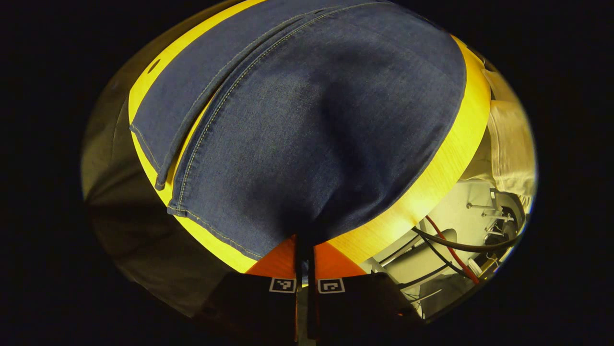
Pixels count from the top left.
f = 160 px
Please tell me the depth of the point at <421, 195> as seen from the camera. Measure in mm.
Approx. 105 millimetres
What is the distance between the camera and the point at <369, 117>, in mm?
Approx. 91 millimetres
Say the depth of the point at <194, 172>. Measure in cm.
Approx. 11.6 centimetres
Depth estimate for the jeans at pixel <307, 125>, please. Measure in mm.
Approx. 100 millimetres
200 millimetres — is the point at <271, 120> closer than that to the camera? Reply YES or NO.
YES
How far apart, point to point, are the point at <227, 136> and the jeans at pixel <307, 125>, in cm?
Approx. 6.3 centimetres
